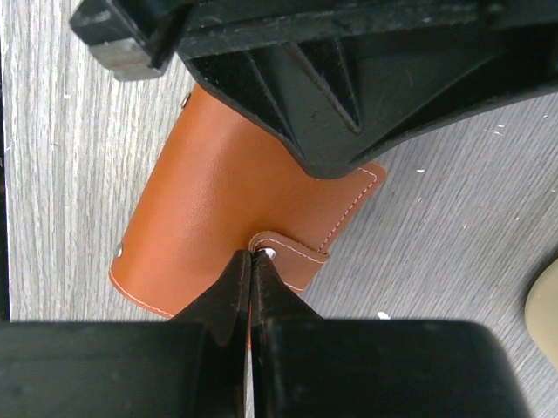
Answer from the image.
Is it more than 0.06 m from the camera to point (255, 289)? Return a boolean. True
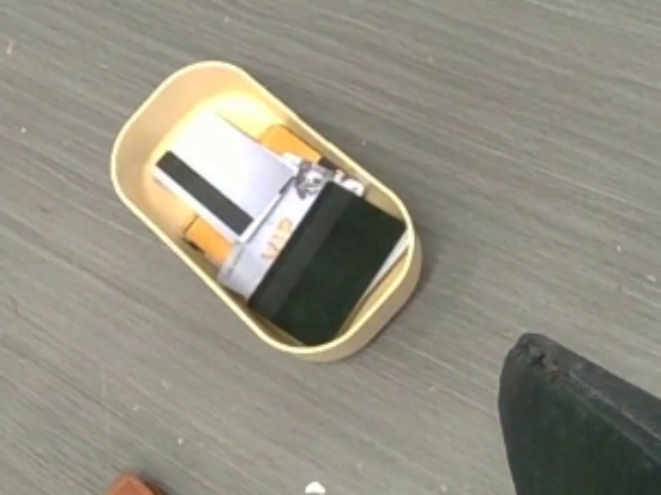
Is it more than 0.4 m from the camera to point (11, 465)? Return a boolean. True
